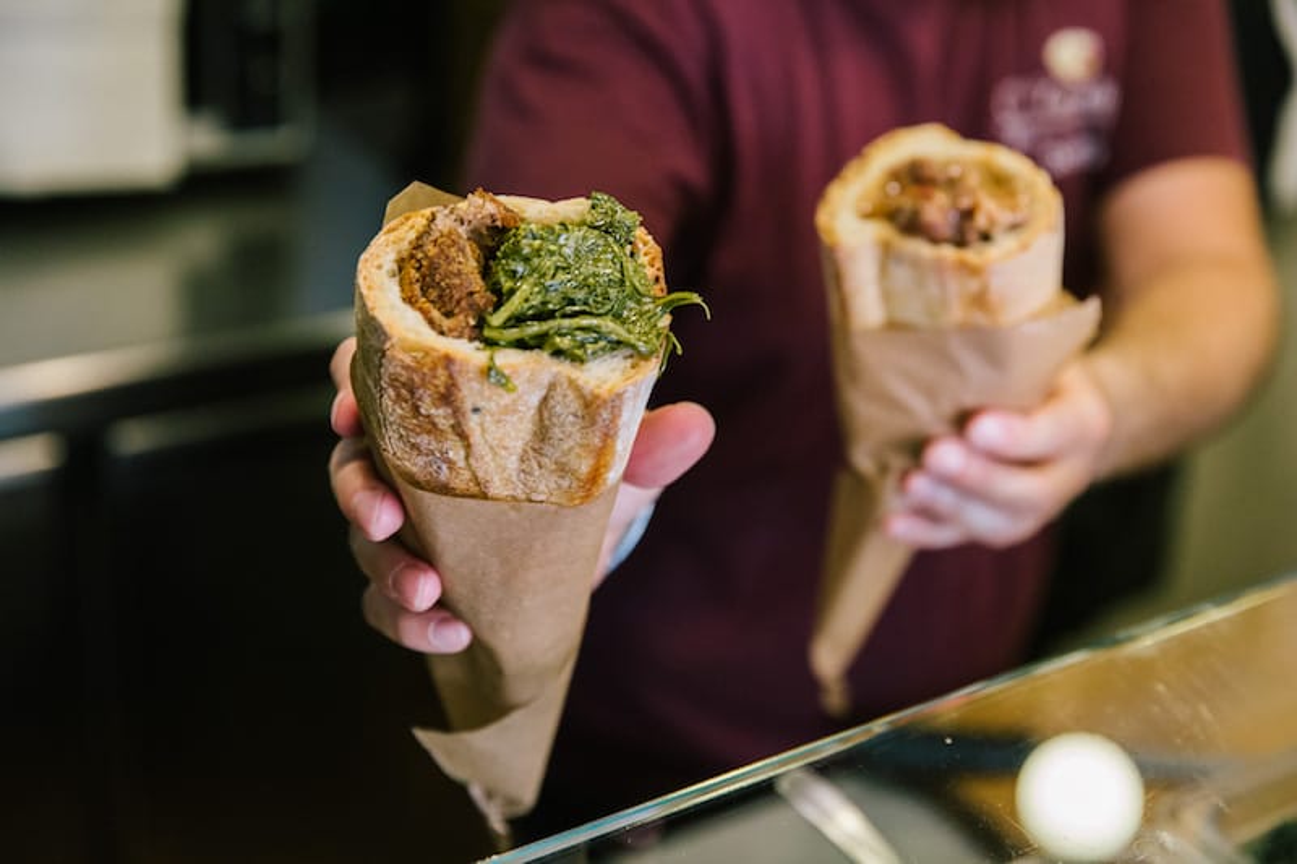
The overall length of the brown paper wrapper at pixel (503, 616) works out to 0.217 m.
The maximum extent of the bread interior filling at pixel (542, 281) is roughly 0.090 m.
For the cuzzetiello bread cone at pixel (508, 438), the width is 0.080 m.
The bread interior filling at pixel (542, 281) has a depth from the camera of 0.589 m.
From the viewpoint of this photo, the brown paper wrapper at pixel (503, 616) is 0.666 m away.
